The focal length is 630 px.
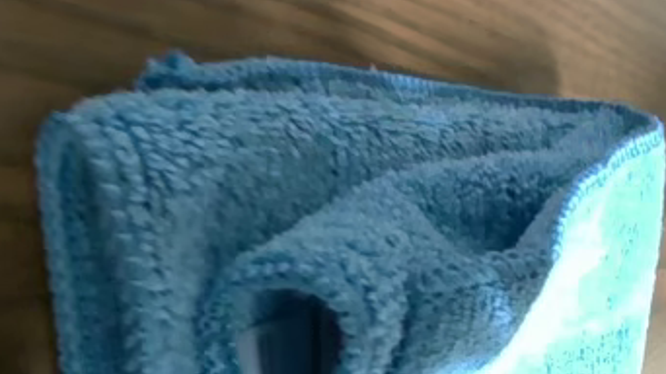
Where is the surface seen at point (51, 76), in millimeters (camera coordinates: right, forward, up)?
(-43, 98, 17)

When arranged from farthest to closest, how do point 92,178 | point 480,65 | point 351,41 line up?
point 480,65
point 351,41
point 92,178

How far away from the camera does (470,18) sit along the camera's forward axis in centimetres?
17.8

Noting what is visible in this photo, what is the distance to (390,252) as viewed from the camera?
0.096m

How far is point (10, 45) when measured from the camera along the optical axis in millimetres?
94

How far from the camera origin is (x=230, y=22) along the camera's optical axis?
122 millimetres

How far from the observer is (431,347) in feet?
0.307

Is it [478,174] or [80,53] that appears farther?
[478,174]

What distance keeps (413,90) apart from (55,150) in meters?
0.080

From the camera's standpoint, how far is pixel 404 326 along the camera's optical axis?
9.2 centimetres

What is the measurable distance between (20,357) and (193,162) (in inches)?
1.57

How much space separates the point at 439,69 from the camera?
0.170 metres

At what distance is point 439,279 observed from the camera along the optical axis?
9.6 cm

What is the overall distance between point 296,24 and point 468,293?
0.069m

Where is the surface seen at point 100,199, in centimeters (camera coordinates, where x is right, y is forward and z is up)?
(-3.4, 9.1, -0.2)

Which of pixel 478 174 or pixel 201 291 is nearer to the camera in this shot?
pixel 201 291

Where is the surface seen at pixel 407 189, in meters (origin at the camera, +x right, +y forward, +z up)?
(0.014, 0.117, -0.001)

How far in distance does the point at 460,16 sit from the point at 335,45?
5.0 centimetres

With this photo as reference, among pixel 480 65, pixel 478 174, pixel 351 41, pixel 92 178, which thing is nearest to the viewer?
pixel 92 178

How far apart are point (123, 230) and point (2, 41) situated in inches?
1.30

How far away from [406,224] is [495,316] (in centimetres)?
2.0

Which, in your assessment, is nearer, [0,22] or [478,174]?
[0,22]

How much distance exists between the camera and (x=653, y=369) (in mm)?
302
